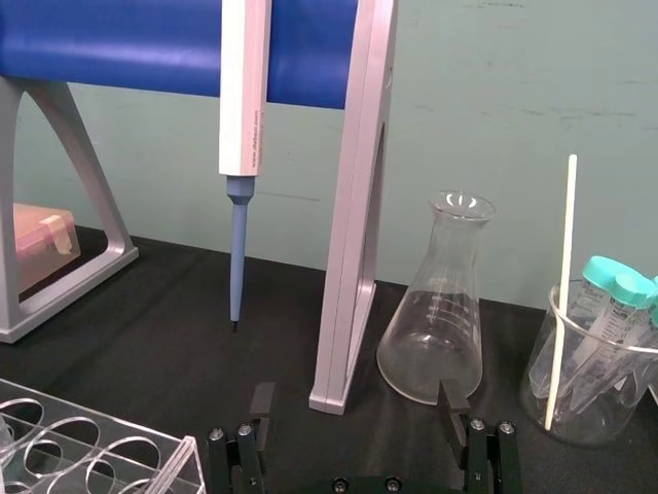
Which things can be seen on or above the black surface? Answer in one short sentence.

There is a pipette on a stand, a conical flask, a beaker of capped tubes with a thin white stick, a clear rack, and a pinkish box.

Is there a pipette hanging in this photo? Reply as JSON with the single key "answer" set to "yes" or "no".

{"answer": "yes"}

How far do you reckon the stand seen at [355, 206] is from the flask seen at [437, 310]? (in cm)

9.2

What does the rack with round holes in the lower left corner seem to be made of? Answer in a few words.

Clear plastic

